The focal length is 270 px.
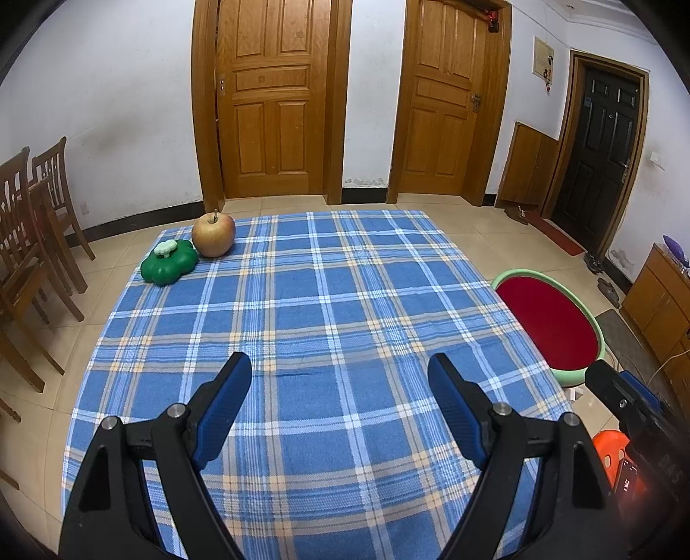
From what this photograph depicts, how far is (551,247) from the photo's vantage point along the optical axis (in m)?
1.691

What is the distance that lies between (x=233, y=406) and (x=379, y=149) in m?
1.897

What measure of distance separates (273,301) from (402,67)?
1823 mm

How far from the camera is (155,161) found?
1.313m

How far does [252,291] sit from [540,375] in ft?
1.196

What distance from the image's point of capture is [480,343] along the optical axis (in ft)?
0.874

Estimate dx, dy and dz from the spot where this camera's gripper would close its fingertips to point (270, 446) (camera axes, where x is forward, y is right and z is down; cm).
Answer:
(4.7, -5.7, 9.4)

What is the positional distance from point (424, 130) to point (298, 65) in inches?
43.68

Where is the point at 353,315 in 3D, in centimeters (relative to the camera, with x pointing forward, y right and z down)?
(29.7, 1.3, 3.5)

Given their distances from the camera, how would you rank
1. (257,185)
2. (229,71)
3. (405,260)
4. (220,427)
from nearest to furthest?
(220,427) < (405,260) < (229,71) < (257,185)

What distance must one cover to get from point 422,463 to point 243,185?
2.098 meters

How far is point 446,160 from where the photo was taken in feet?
6.672

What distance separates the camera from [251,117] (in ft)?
5.065

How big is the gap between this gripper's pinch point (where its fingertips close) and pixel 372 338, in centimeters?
14.7

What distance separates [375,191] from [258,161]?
918 mm

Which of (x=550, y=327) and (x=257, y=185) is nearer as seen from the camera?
(x=550, y=327)

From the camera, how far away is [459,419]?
7.6 centimetres

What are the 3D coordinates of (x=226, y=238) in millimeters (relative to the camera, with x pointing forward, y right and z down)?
(354, -168, -68)

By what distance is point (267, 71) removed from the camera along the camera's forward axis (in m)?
1.331

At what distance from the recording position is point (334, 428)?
19.5 centimetres

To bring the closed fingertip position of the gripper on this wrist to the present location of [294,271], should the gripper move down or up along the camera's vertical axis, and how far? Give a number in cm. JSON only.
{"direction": "up", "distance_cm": 5.3}

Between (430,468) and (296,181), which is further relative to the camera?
(296,181)

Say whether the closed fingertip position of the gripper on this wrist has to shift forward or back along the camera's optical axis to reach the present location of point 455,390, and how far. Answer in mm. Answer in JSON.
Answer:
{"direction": "back", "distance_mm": 48}

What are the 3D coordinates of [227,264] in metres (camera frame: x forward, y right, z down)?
(0.360, -0.168, -0.030)

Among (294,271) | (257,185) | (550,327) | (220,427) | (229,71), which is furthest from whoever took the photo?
(257,185)

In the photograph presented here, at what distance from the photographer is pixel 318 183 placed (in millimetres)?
1936
